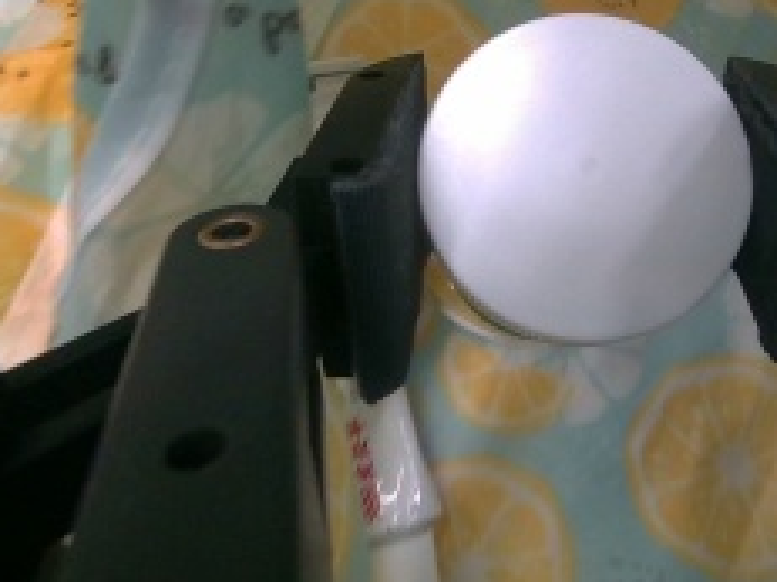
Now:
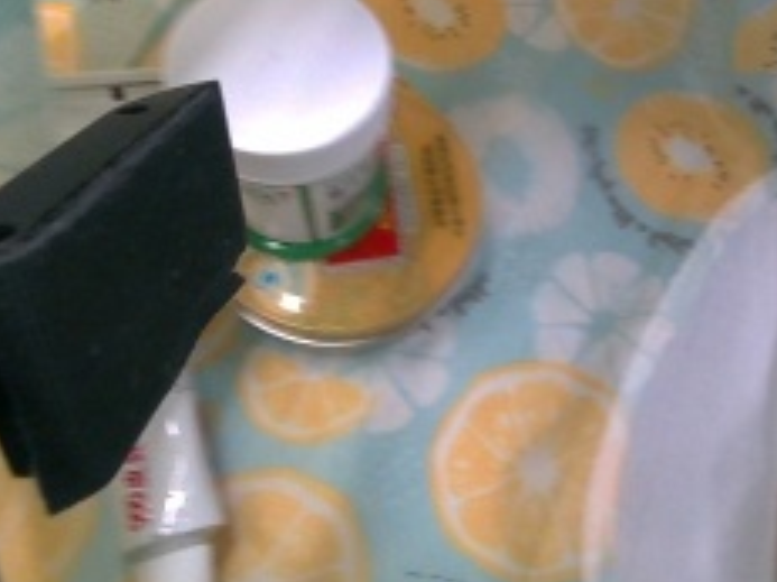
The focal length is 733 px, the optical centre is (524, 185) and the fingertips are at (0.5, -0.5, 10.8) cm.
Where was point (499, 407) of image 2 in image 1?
[692, 401]
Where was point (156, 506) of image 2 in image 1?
[386, 499]
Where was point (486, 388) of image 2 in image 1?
[678, 382]
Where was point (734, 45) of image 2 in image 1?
out of view
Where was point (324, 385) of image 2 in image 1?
[521, 375]
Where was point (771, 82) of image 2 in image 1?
out of view
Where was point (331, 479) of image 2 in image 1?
[532, 466]
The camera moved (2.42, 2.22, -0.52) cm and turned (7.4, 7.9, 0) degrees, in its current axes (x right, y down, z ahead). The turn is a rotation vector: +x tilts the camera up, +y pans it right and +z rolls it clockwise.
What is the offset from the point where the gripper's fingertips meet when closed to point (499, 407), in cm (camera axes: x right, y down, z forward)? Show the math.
Match in image 1: (692, 401)
Lens distortion: small
With the camera's turn undone = (692, 401) rotated by (-7.4, -7.9, 0) degrees = (594, 502)
Shift in x = 594 - 499 = 95 px
Pixels from centre = 594 - 524 = 70 px
Depth = (focal length × move right - pixels from centre × move ahead) / shift = (733 × 2.42 - 70 × (-0.52)) / 95 = (1773.86 - (-36.4)) / 95 = 1810.26 / 95 = 19.1 cm
Right of the camera = (x - centre x) × depth / focal length = (499 - 524) × 19.1 / 733 = -0.7 cm
Down from the camera = (y - centre y) × depth / focal length = (407 - 185) × 19.1 / 733 = 5.8 cm
From the fingertips = (right, down, depth) - fingertips = (-0.7, 5.8, 19.1) - (0.5, -0.5, 10.8) = (-1.2, 6.3, 8.3) cm
Is that point where the fingertips would close? no
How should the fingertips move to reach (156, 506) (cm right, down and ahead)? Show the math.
Match in image 1: (386, 499)
Lens distortion: small
With the camera's turn undone = (386, 499) rotated by (-7.4, -7.9, 0) degrees = (264, 633)
Shift in y = 633 - 506 = 127 px
Pixels from centre = 633 - 185 = 448 px
Depth = (focal length × move down - pixels from centre × move ahead) / shift = (733 × 2.22 - 448 × (-0.52)) / 127 = (1627.26 - (-232.96)) / 127 = 1860.22 / 127 = 14.6 cm
Right of the camera = (x - centre x) × depth / focal length = (156 - 524) × 14.6 / 733 = -7.3 cm
Down from the camera = (y - centre y) × depth / focal length = (506 - 185) × 14.6 / 733 = 6.4 cm
From the fingertips = (right, down, depth) - fingertips = (-7.3, 6.4, 14.6) - (0.5, -0.5, 10.8) = (-7.8, 6.9, 3.8) cm
Is that point where the fingertips would close? no
